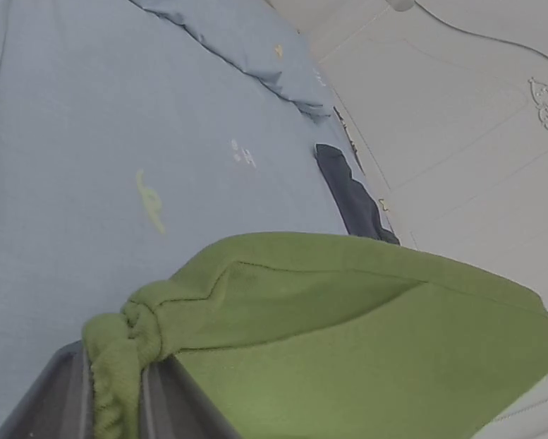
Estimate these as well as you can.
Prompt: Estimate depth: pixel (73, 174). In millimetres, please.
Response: 203 millimetres

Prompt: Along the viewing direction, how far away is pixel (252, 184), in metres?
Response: 0.431 metres

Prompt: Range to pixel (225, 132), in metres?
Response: 0.437 metres

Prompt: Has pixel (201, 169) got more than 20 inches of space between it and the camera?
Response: no

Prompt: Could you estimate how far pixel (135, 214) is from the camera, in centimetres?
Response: 24.0 centimetres

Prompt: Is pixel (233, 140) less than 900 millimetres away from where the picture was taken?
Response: yes

